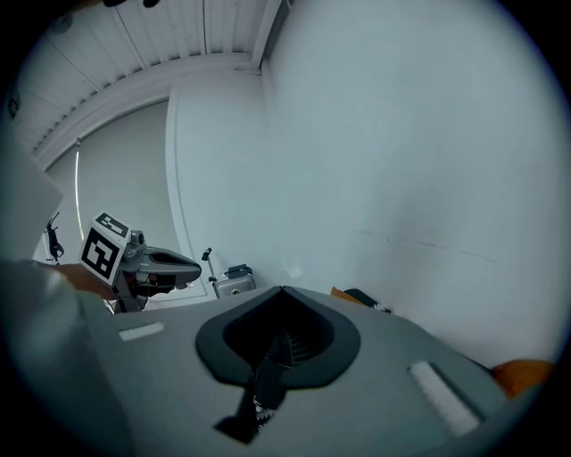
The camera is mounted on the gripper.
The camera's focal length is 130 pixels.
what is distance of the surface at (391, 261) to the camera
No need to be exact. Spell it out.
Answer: Forty-two centimetres.
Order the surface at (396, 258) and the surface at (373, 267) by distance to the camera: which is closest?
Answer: The surface at (396, 258).
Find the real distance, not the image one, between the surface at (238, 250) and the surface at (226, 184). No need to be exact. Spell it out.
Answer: Sixty-six centimetres.
